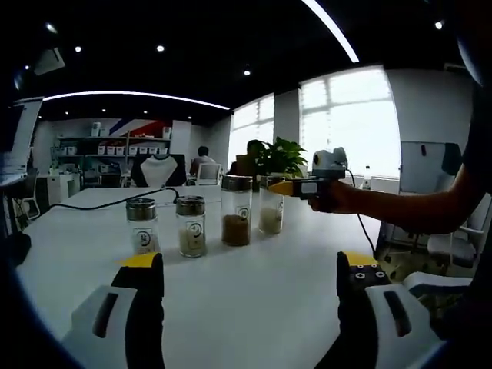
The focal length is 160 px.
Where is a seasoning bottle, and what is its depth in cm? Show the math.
Position in the image: (236, 186)
Edge pixels: (221, 210), (250, 210)
Apparent span = 250 - 221 = 29 px
True span ≈ 4.9 cm
Depth = focal length * true span / apparent span = 160 * 4.9 / 29 = 27.0 cm
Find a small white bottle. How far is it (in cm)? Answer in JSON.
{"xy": [366, 182], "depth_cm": 91.5}
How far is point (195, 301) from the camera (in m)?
0.125
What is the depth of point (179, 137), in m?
4.796
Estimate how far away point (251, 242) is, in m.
0.290
